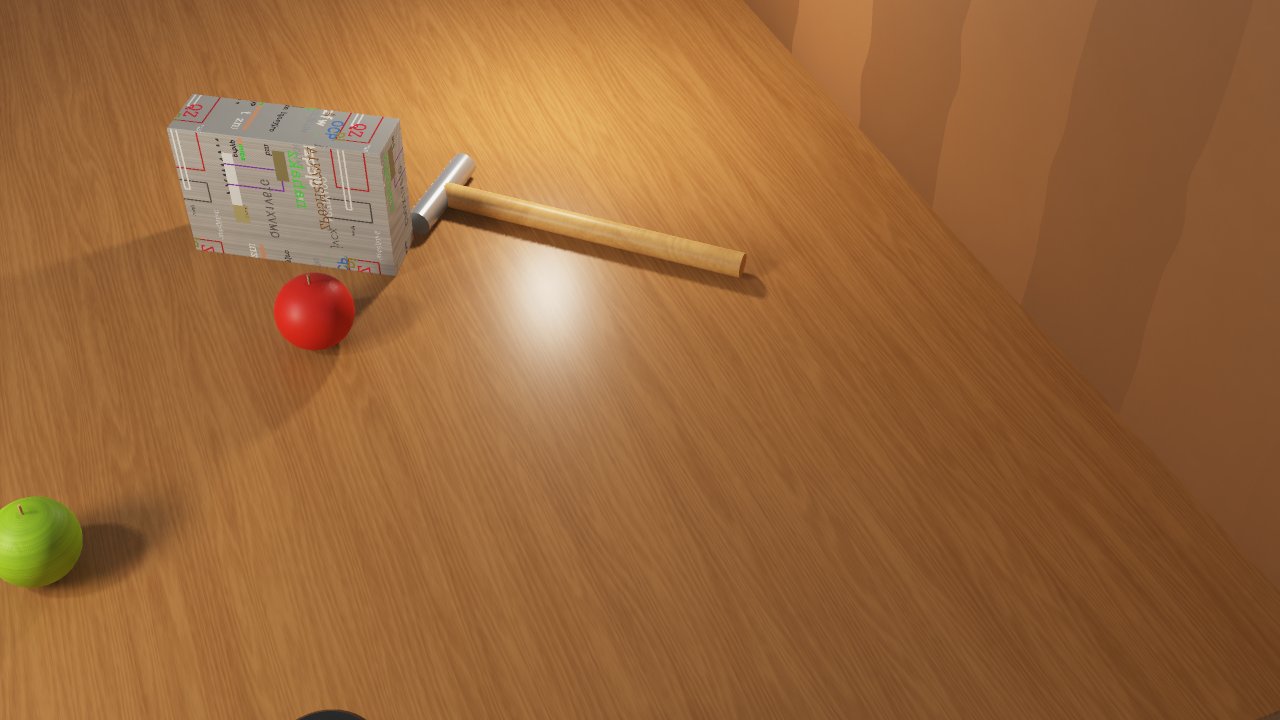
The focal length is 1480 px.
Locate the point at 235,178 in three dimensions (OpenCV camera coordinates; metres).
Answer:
(-0.384, -0.172, 1.403)

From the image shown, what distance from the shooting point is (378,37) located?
69.97 inches

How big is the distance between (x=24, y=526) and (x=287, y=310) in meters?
0.30

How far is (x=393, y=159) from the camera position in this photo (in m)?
1.39

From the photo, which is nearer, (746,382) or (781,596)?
(781,596)

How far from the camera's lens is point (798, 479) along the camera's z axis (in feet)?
4.14

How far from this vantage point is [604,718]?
108.5 cm

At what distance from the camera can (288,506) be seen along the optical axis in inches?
48.49

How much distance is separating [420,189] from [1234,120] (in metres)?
0.81

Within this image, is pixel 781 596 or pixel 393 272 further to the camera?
pixel 393 272

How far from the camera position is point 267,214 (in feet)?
4.68

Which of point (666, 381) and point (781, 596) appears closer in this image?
point (781, 596)

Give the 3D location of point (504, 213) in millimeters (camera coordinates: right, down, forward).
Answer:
(-138, -149, 1500)

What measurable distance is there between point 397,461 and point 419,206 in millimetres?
328

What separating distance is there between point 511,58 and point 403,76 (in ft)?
0.42

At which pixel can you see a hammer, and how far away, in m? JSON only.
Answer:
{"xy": [563, 222], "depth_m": 1.483}

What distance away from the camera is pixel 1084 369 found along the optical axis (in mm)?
1356

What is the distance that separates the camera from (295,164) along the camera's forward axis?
1.38 metres
